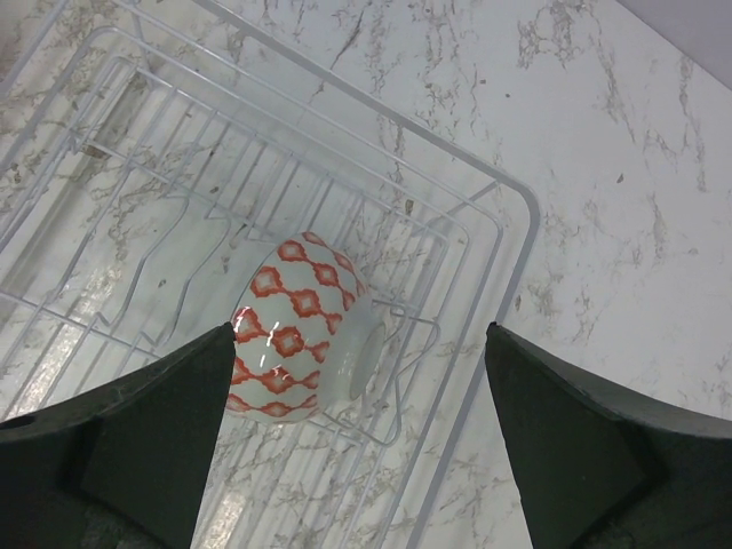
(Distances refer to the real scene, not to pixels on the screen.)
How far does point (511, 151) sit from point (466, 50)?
0.101 meters

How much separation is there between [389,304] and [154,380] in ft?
0.885

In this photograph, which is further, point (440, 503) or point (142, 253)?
point (440, 503)

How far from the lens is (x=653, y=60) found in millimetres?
468

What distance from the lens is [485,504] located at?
14.44 inches

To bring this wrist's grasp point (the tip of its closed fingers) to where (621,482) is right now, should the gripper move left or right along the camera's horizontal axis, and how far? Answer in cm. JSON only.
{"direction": "right", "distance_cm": 4.3}

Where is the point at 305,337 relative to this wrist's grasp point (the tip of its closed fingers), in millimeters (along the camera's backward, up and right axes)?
(-68, -10, -26)

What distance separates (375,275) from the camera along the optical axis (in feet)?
1.185

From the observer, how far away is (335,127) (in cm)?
36.5

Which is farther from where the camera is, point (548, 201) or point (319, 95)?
point (548, 201)

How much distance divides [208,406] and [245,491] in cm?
23.1

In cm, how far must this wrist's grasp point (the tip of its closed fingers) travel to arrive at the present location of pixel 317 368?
8.1

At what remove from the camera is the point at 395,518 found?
1.137 ft

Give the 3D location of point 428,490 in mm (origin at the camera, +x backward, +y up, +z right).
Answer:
(-356, -172, 51)

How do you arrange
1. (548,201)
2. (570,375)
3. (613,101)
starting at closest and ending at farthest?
(570,375), (548,201), (613,101)

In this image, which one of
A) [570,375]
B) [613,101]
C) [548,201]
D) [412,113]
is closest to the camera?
[570,375]

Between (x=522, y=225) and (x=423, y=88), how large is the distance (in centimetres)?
15.0

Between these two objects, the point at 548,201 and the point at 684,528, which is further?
the point at 548,201

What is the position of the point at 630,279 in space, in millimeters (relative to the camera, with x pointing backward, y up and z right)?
(-430, -4, 259)

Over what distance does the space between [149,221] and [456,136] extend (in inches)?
10.31

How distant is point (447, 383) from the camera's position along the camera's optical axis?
1.212 feet

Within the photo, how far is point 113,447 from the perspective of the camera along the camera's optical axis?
0.259 ft

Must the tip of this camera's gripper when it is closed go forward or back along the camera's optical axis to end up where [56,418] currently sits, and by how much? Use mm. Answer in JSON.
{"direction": "back", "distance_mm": 71}

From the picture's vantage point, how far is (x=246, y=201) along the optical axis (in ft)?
1.114

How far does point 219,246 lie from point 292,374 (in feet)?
0.496

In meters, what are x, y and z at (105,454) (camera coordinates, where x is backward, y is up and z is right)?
(-0.076, -0.031, -0.045)

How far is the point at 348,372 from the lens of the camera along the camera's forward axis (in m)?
0.233
